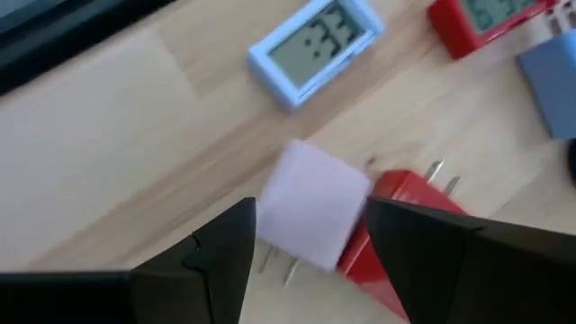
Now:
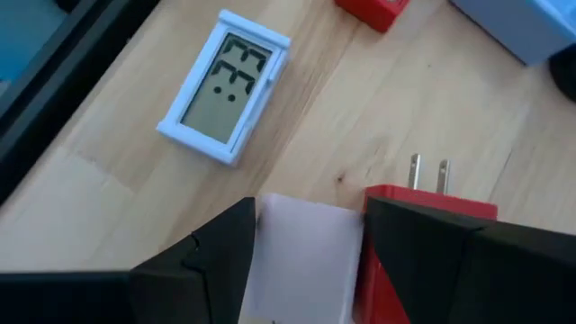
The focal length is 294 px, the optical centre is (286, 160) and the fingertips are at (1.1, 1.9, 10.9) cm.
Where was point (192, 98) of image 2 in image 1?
[285, 39]
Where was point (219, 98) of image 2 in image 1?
[306, 49]
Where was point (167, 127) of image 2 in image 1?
[258, 52]
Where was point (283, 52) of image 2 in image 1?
[374, 36]
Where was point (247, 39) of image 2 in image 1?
[350, 10]
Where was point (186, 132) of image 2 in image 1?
[271, 64]
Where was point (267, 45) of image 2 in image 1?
[364, 23]
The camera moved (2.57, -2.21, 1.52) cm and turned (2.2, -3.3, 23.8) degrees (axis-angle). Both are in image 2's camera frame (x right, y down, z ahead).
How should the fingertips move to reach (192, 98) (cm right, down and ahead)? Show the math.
In image 1: (285, 39)
Lens distortion: small
Corrected for the turn = (285, 39) rotated by (-2.2, 3.3, -23.8) degrees = (256, 59)
Parallax in x = 256 - 192 = 64 px
Pixels from centre = 256 - 286 = -30 px
Depth = (focal length * move right - pixels from centre * move ahead) / parallax = (294 * 2.57 - (-30) * 1.52) / 64 = (755.58 - (-45.6)) / 64 = 801.18 / 64 = 12.5 cm
Right of the camera = (x - centre x) * depth / focal length = (192 - 286) * 12.5 / 294 = -4.0 cm
Down from the camera = (y - centre y) * depth / focal length = (98 - 160) * 12.5 / 294 = -2.6 cm
From the fingertips = (right, down, depth) - fingertips = (-4.0, -2.6, 12.5) - (1.1, 1.9, 10.9) = (-5.1, -4.5, 1.6) cm
Is that point where the fingertips would close? no
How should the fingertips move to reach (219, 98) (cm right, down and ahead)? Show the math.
In image 1: (306, 49)
Lens distortion: small
Corrected for the turn = (306, 49) rotated by (-2.2, 3.3, -23.8) degrees = (278, 59)
Parallax in x = 278 - 219 = 59 px
Pixels from centre = 278 - 286 = -8 px
Depth = (focal length * move right - pixels from centre * move ahead) / parallax = (294 * 2.57 - (-8) * 1.52) / 59 = (755.58 - (-12.16)) / 59 = 767.74 / 59 = 13.0 cm
Right of the camera = (x - centre x) * depth / focal length = (219 - 286) * 13.0 / 294 = -3.0 cm
Down from the camera = (y - centre y) * depth / focal length = (98 - 160) * 13.0 / 294 = -2.7 cm
From the fingertips = (right, down, depth) - fingertips = (-3.0, -2.7, 13.0) - (1.1, 1.9, 10.9) = (-4.1, -4.6, 2.1) cm
Is that point where the fingertips would close? no
